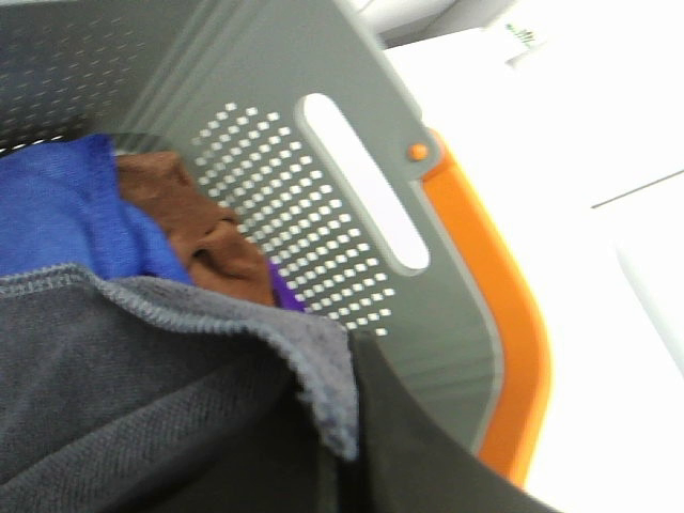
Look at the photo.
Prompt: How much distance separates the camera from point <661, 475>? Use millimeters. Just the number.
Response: 690

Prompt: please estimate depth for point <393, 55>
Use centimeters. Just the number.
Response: 64.1

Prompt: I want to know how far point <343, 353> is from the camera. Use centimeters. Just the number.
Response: 10.5

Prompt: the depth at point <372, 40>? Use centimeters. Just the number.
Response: 25.4

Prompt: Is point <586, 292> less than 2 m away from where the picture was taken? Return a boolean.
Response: True

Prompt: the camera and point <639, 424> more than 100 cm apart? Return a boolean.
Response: False

